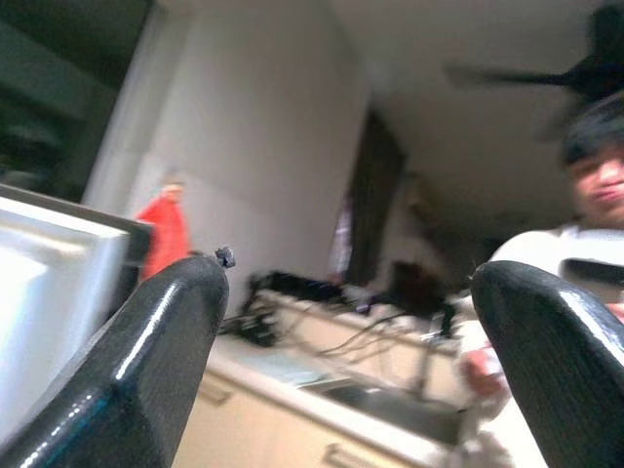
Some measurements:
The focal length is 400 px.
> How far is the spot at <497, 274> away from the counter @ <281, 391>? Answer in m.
1.09 m
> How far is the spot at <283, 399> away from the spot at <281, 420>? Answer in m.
0.06 m
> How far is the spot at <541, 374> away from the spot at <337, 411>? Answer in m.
1.05 m
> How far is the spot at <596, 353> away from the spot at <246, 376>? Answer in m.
1.15 m
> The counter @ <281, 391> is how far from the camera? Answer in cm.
108 cm
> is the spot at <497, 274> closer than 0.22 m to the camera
Yes
